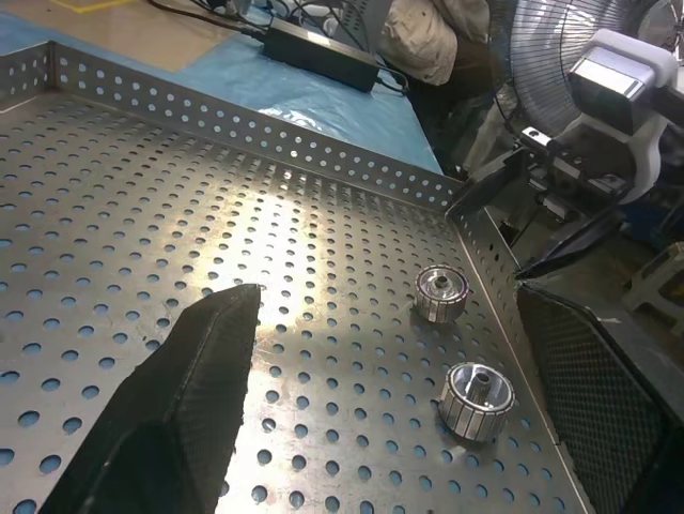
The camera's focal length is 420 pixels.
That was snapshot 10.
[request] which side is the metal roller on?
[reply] right
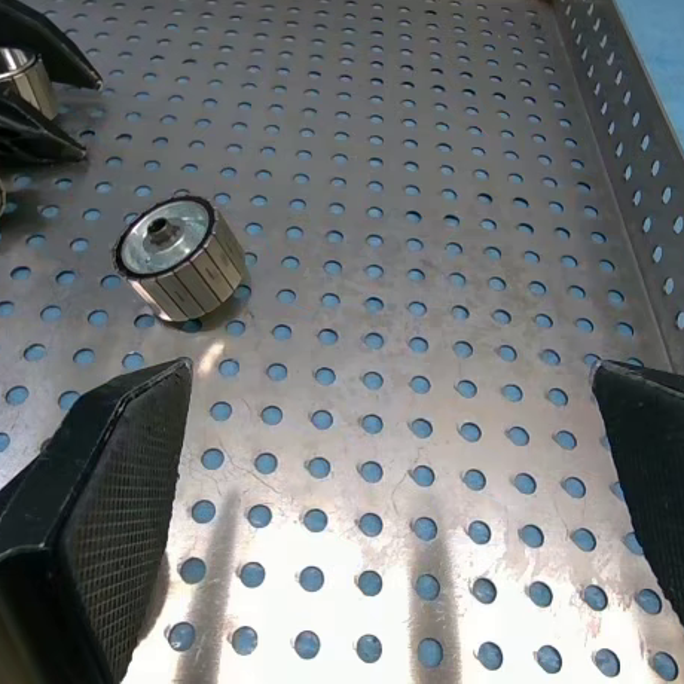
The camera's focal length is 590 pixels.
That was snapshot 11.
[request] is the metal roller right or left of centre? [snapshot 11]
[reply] left
